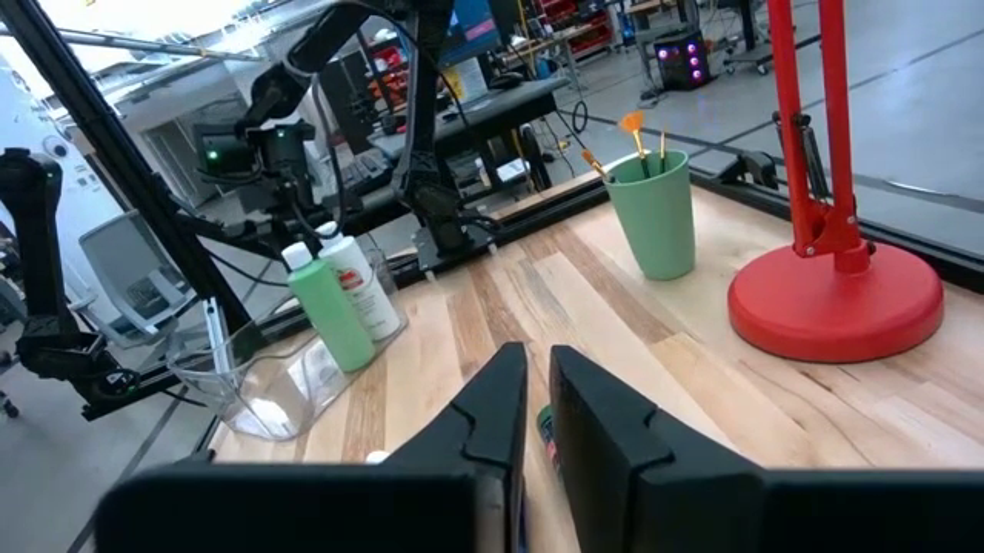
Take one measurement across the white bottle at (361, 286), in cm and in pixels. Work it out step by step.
Real span ≈ 14.5 cm
Edges: (331, 238), (391, 332)
Span in pixels = √((391 − 331)² + (332 − 238)²) = 112 px
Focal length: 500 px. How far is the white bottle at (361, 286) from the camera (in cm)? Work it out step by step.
Distance = focal length × real span ÷ span in pixels = 500 × 14.5 ÷ 112 = 64.7 cm
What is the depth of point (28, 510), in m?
2.331
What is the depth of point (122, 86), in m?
4.211
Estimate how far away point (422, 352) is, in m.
0.603
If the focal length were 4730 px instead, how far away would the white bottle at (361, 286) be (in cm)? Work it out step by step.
Distance = focal length × real span ÷ span in pixels = 4730 × 14.5 ÷ 112 = 612.4 cm
